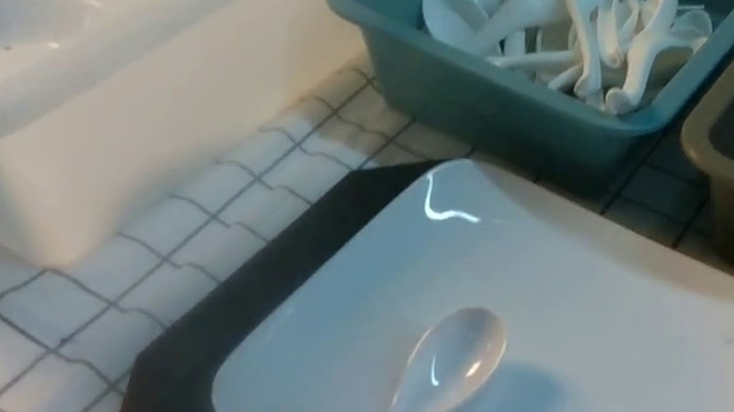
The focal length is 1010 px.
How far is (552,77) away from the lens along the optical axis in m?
0.642

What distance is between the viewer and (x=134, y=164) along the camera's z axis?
1.864ft

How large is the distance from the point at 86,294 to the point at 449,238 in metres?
0.199

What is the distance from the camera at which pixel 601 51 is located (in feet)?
2.074

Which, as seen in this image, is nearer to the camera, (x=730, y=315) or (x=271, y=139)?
(x=730, y=315)

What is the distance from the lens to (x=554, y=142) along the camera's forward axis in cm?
58.2

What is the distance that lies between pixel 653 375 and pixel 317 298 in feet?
0.596

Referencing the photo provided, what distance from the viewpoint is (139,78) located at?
53.1 centimetres

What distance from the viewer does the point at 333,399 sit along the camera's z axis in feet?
1.664

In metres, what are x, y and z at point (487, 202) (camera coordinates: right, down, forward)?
(0.071, -0.002, 0.587)

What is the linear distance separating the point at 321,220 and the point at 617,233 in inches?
6.75

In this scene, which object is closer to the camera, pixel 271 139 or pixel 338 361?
pixel 338 361

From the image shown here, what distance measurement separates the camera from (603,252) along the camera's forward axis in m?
0.564

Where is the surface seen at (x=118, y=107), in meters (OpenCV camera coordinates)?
(-0.125, -0.050, 0.529)

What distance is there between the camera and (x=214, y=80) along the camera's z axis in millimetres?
590

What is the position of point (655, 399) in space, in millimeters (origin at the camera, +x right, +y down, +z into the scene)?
(148, 100, 508)

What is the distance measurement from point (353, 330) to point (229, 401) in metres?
0.073

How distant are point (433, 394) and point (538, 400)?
55 millimetres

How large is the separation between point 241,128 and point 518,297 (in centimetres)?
21.1

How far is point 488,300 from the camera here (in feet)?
1.804
